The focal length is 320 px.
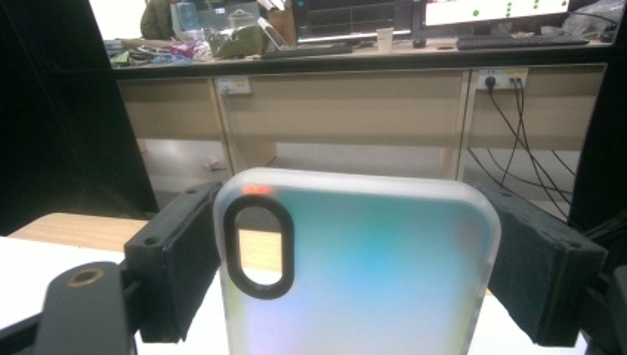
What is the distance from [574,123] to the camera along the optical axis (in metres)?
1.288

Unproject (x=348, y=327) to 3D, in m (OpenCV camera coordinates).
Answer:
(0.010, 0.043, 0.091)

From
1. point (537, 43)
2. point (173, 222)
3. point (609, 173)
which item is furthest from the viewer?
point (537, 43)

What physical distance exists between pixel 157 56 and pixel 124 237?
154.1 centimetres

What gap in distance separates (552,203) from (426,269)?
1884mm

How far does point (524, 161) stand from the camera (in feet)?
5.353

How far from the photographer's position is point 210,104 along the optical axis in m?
1.653

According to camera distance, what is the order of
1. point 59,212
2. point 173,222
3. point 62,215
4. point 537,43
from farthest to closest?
point 59,212, point 537,43, point 62,215, point 173,222

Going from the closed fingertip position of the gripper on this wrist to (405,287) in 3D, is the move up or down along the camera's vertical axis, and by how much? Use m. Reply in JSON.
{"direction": "down", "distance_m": 0.023}

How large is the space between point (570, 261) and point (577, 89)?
1548 mm

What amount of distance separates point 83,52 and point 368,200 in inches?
57.78

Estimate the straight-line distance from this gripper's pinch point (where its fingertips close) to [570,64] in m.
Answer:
1.121

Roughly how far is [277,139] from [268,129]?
7.1 cm

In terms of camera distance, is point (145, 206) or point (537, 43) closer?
point (537, 43)

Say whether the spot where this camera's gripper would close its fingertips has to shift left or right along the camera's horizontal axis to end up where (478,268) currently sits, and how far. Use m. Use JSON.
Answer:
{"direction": "right", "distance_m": 0.033}

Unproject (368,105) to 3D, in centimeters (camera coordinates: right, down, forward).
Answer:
(25.6, -33.3, 148.8)

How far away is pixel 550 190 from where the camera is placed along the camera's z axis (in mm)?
1587

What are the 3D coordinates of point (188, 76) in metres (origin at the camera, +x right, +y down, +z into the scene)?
(-0.434, -0.353, 1.112)

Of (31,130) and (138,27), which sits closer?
(31,130)

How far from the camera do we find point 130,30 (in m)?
2.199

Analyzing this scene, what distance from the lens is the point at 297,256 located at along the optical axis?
8.5 centimetres

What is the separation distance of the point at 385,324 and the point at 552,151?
1805mm

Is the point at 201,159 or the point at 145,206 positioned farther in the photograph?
the point at 201,159

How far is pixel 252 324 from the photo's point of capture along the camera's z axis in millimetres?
94

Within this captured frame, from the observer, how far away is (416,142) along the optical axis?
1527mm

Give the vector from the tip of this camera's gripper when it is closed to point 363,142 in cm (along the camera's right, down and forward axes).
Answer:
(23.6, -18.0, 147.9)

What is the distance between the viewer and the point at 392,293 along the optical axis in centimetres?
8.6
